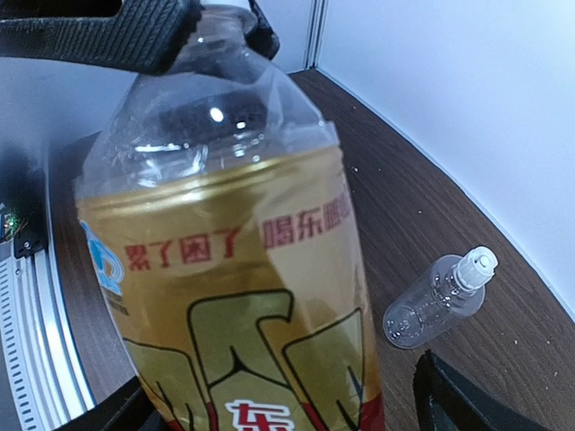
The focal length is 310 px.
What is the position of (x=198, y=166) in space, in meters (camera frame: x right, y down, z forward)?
(-0.014, -0.007, 0.044)

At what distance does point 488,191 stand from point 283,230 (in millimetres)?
615

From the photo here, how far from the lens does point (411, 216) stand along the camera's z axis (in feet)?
1.609

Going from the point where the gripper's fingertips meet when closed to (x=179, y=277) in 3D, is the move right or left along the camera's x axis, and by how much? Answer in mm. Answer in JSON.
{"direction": "left", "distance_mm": 20}

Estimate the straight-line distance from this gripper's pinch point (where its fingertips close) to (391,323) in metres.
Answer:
0.293

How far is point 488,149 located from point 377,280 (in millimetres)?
339

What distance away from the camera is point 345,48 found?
2.255 feet

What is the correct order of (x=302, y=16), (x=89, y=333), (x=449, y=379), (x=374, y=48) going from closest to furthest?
(x=449, y=379) → (x=89, y=333) → (x=374, y=48) → (x=302, y=16)

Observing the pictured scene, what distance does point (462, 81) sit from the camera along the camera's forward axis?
1.562ft

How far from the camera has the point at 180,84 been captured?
49mm

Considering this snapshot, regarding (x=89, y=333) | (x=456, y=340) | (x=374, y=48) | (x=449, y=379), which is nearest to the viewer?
(x=449, y=379)

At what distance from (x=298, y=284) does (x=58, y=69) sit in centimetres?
68.6

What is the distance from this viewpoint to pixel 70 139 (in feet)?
1.828

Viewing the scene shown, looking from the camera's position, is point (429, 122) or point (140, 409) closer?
point (140, 409)

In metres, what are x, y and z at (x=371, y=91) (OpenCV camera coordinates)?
(0.192, -0.297, 0.681)

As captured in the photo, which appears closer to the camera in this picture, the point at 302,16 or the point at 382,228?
the point at 382,228

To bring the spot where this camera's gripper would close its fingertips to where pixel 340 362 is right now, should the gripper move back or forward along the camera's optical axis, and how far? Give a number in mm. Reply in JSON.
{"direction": "back", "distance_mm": 40}

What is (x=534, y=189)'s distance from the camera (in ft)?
1.409

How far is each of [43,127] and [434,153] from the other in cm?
86.5

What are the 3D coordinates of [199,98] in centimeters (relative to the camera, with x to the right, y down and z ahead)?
(-1.6, -2.0, 4.9)

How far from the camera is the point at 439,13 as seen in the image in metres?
0.444

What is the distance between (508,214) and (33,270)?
0.842 metres

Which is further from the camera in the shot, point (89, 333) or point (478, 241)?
point (478, 241)

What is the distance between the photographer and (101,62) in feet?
0.148

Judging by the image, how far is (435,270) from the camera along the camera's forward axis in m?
0.274

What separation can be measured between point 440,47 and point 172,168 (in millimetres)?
619

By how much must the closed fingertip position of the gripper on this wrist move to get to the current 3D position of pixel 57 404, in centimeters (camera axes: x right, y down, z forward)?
(-29.5, 18.4, 15.8)
